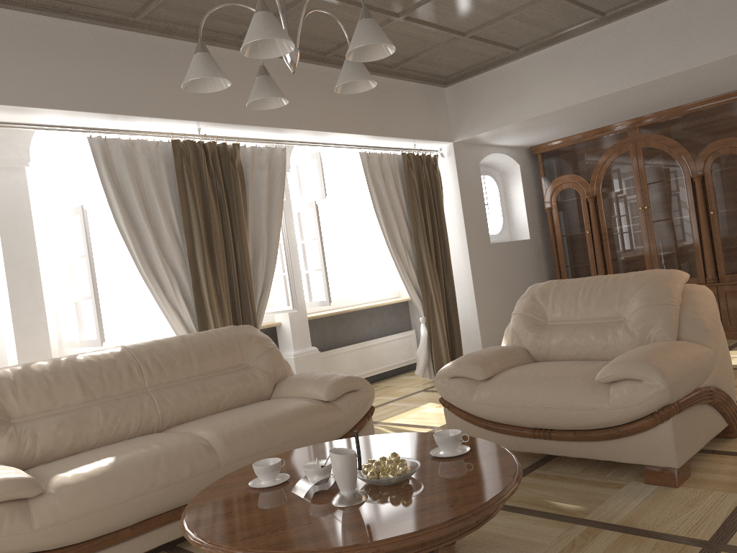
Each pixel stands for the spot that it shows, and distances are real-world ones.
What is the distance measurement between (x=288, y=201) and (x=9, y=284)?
233 cm

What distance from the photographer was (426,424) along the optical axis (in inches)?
176

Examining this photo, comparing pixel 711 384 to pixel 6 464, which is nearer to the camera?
pixel 6 464

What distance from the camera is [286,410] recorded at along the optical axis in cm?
327

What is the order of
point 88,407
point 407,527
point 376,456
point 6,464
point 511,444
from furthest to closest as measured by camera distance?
point 511,444
point 88,407
point 6,464
point 376,456
point 407,527

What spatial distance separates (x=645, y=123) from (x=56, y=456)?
6005mm

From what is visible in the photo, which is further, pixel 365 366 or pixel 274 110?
pixel 365 366

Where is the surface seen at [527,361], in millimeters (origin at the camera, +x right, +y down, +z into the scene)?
(924, 494, 3698)

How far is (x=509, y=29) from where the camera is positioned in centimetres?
516

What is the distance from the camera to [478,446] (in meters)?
2.40

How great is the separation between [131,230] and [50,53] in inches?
44.4

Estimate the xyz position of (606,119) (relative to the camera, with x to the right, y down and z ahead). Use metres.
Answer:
(2.38, -1.57, 6.40)

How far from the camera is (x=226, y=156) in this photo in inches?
183

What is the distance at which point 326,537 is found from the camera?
1743mm

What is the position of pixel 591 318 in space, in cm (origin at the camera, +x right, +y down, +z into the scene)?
(124, 23, 355)

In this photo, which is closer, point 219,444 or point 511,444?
point 219,444

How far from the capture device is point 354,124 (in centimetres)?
546

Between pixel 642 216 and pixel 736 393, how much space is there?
9.44ft

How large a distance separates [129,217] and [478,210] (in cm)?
366

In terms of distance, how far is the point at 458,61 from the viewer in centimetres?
580

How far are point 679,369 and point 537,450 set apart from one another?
0.80 m

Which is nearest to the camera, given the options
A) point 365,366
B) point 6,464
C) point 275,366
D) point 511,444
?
point 6,464

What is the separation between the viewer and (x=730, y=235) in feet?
19.9
